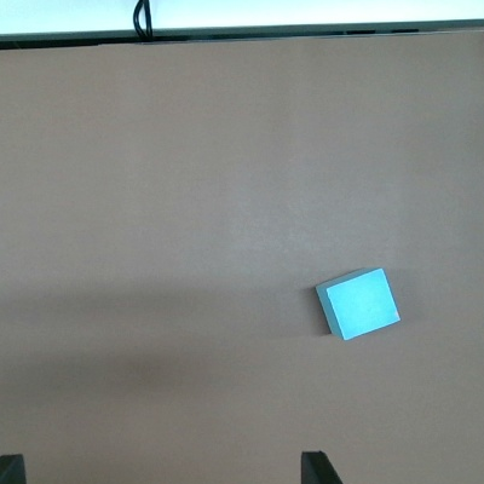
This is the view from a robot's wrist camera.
(1) What advance is still needed to bring the fingertips level with the light blue cube? Use centimetres. No need to be exact. Leave out the unit.
Solution: 32
(2) For alignment with the light blue cube, is a left correction of the hand required?
Solution: no
(3) Tell me the up/down offset of the light blue cube relative to the end effector's line of sight in the wrist image. Use centimetres. No need to be exact. Leave out the unit. Count up as positive.
Solution: 1
